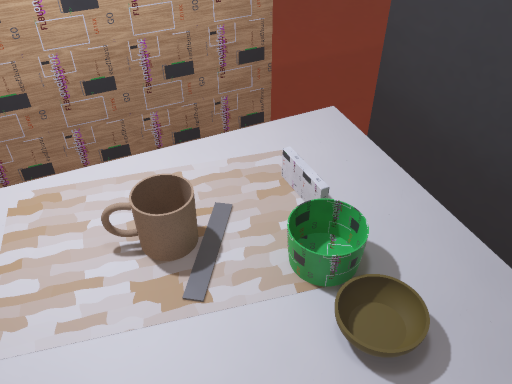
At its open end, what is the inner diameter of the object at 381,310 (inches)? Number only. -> 3.7
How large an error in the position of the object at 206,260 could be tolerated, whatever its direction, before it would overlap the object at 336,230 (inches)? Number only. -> 3.6
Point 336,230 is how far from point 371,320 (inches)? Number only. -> 5.5
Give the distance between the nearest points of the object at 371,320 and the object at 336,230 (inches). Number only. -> 0.6
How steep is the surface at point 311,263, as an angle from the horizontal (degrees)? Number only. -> 86
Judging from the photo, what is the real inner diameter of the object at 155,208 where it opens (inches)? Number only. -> 3.0
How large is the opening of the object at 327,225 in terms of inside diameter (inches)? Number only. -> 3.8
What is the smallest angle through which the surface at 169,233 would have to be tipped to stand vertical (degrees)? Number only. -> 1
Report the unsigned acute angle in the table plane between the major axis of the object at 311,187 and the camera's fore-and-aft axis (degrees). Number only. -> 27
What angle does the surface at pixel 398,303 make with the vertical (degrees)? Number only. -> 39
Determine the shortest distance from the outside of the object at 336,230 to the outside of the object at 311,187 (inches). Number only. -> 1.1
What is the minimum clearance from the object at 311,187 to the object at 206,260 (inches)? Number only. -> 3.9
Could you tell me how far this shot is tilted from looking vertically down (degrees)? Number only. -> 49
